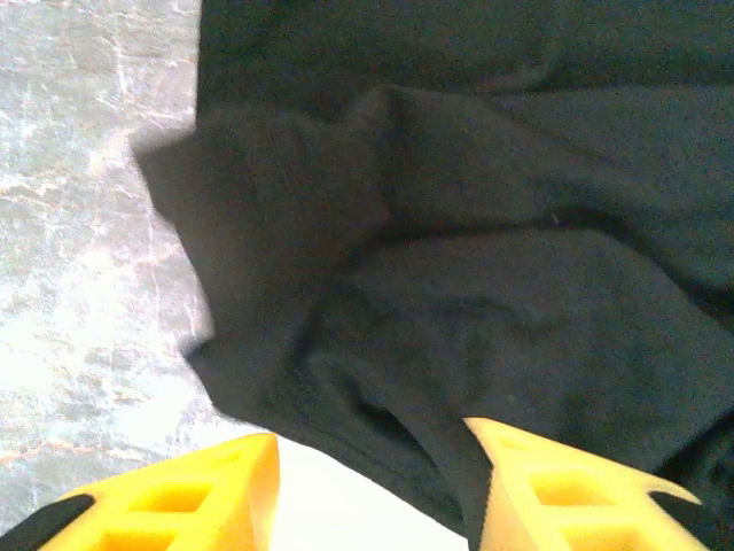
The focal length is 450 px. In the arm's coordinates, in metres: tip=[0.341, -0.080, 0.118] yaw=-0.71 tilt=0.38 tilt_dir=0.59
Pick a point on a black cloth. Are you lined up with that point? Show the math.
Black cloth: at (421, 263)
Spot straight below the gripper: (347, 345)
Error right in the image ≈ 0.030 m
Error up in the image ≈ 0.032 m
Image right, in the arm's axes = (cos(yaw), sin(yaw)) = (cos(-0.71), sin(-0.71)) = (0.758, -0.652)
Image up, in the arm's axes = (-sin(yaw), cos(yaw)) = (0.652, 0.758)
Move = error right * image right + error up * image up = 0.030 * (0.758, -0.652) + 0.032 * (0.652, 0.758) = (0.044, 0.005) m
Target = tip + move = (0.341, -0.080) + (0.044, 0.005) = (0.385, -0.075) m
Distance to move = sqrt(0.044^2 + 0.005^2) = 0.044 m
Lined up (within 0.02 m)? 0.044 >= 0.02, so no
